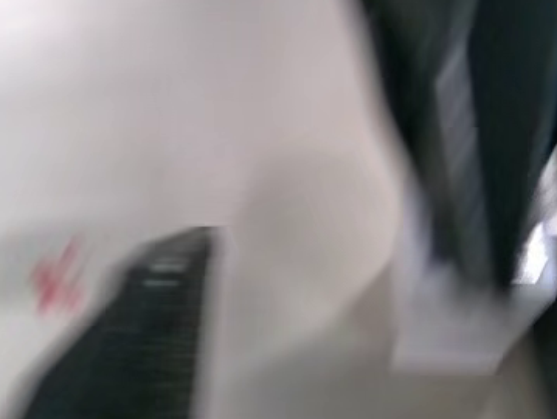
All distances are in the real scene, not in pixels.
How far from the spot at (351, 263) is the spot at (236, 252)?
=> 1.9 cm
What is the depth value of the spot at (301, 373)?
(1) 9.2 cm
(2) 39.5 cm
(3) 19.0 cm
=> 1
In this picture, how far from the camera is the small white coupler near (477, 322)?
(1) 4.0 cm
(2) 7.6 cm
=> 2
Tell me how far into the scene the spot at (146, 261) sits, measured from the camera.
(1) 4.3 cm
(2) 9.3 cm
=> 2
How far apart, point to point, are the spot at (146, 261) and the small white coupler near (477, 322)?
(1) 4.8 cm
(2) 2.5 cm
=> 1
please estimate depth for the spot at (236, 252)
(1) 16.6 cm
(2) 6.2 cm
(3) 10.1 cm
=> 3
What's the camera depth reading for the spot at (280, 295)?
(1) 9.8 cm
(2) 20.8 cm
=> 1
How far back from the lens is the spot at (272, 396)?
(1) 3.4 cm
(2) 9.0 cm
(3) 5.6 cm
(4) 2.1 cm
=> 2
